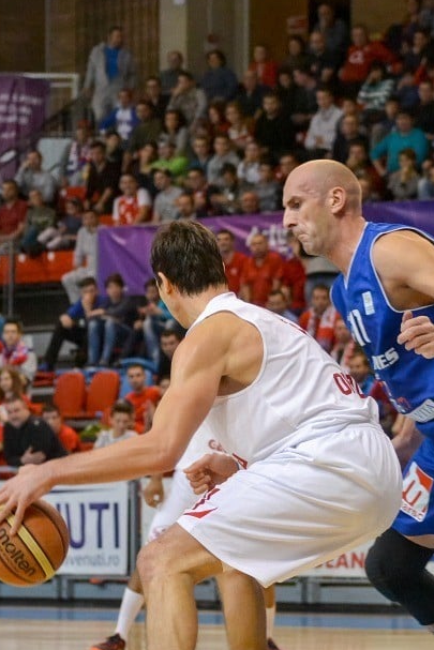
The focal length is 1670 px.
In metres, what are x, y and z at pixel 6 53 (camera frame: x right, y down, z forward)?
(-3.58, -4.63, 28.48)

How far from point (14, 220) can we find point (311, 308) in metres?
7.12

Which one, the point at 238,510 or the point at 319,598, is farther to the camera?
the point at 319,598

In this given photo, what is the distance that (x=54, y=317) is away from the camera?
22365 mm

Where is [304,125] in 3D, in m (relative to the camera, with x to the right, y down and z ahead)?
(1.14, -2.59, 21.68)

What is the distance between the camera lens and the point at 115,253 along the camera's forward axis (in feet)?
67.4

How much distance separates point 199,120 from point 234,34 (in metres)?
4.90

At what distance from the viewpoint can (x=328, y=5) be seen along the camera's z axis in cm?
2539

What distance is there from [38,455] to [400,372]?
34.2 ft

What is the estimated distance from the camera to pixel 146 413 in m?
16.1

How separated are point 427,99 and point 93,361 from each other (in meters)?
5.04

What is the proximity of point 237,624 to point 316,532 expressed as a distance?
60 cm

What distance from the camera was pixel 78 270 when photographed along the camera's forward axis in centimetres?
2090

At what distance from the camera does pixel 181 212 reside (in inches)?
786

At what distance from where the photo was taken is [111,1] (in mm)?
28254

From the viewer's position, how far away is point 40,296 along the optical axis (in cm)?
2239

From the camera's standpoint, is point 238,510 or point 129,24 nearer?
point 238,510

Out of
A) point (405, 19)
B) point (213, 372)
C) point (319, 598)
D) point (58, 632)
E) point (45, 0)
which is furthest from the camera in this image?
point (45, 0)

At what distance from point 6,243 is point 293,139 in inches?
167

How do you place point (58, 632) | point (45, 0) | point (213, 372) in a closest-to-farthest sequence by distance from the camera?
point (213, 372) < point (58, 632) < point (45, 0)

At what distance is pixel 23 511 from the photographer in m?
4.81

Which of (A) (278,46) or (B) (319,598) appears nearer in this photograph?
(B) (319,598)

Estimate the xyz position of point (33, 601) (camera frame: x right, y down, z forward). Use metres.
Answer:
(-1.87, 2.83, 17.03)
